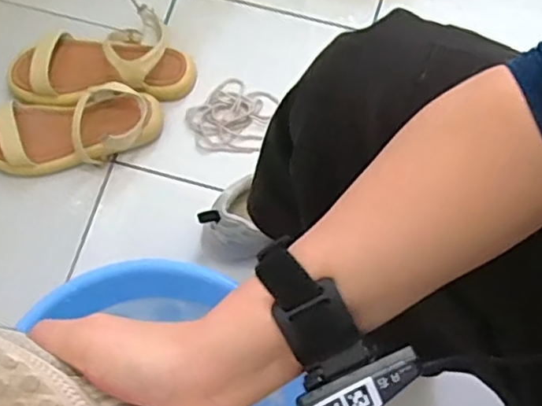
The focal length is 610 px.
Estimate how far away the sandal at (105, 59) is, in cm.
87.8
